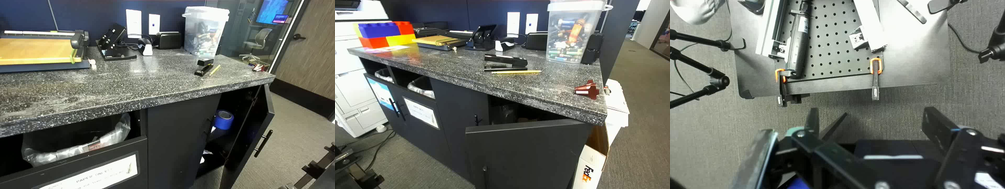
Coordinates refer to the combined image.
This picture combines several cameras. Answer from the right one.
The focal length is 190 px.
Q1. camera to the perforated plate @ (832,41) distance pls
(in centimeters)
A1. ~50.7 centimeters.

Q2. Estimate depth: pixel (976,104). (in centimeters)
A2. ~113.9 centimeters.

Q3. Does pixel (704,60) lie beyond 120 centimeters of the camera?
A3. Yes.

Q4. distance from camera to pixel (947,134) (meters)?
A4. ~0.128 meters.

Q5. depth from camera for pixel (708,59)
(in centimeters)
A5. ~150.3 centimeters.

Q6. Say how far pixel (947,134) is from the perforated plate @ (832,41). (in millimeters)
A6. ~424 millimeters.

